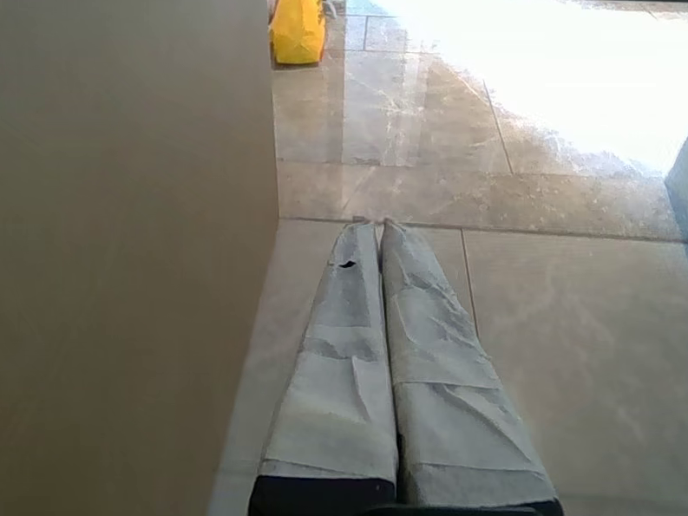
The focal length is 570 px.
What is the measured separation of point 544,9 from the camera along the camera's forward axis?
2591 millimetres

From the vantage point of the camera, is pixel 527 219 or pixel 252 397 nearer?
pixel 252 397

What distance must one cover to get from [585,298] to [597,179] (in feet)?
1.573

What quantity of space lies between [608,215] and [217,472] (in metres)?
1.059

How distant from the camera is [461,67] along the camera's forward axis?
2.028 meters

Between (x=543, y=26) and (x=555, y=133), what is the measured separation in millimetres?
982

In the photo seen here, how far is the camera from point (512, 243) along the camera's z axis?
4.123ft

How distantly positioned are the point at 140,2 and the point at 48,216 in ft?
0.720

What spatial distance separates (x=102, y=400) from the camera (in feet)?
1.386

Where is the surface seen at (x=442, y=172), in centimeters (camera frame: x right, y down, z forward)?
(25.6, -22.3, 148.1)

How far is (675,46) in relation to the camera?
2264 mm

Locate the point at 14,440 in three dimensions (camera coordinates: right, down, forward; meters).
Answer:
(-0.187, 0.104, 0.310)

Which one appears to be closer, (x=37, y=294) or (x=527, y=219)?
(x=37, y=294)

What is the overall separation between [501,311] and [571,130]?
844 mm

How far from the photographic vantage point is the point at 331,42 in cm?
220.1

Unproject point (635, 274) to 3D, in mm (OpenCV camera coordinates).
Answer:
(605, 35, 1188)

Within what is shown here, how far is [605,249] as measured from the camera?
1.251m

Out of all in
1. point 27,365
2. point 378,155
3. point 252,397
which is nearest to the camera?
point 27,365

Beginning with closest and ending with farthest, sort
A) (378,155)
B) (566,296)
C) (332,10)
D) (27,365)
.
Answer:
(27,365), (566,296), (378,155), (332,10)

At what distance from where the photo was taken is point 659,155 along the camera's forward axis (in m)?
1.579

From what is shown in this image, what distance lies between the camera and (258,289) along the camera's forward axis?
1071 mm

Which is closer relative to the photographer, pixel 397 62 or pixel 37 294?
pixel 37 294

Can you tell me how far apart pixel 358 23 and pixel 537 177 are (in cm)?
126.4
